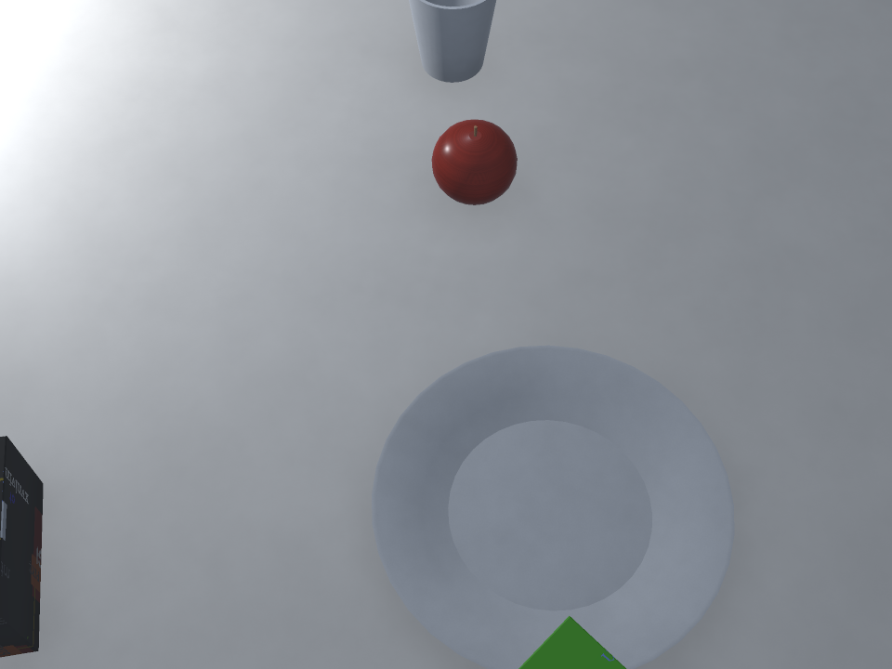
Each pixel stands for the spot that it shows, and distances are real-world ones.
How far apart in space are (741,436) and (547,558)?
0.178 metres

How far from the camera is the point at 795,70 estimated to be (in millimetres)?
1014

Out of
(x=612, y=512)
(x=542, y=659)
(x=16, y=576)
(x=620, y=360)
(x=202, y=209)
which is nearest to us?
(x=542, y=659)

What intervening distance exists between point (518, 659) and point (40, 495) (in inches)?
14.07

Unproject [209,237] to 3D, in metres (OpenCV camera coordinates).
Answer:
(-0.197, -0.081, 0.915)

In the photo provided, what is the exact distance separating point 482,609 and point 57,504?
0.314 metres

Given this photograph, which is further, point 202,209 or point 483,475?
point 202,209

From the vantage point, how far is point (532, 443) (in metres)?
0.809

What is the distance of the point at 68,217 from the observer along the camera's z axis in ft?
3.038

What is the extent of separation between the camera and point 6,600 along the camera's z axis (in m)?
0.684

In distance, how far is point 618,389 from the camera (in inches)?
32.21

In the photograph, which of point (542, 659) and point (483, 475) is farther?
point (483, 475)

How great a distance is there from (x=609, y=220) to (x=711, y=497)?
264 mm

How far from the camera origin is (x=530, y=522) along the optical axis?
0.776 meters

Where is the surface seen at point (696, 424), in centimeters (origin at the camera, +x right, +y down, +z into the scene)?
(18.1, 6.5, 79.5)

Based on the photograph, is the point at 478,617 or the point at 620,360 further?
the point at 620,360

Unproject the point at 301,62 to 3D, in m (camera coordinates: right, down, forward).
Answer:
(-0.134, -0.253, 1.021)

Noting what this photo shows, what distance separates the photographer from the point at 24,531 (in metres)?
0.739

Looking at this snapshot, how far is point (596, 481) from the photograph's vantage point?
792 mm

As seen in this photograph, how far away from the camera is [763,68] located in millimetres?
1016

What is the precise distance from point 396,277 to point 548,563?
26.8cm

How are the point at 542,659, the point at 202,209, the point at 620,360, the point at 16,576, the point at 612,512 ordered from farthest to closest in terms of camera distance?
the point at 202,209 > the point at 620,360 > the point at 612,512 > the point at 16,576 > the point at 542,659

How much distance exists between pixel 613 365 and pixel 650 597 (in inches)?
6.88
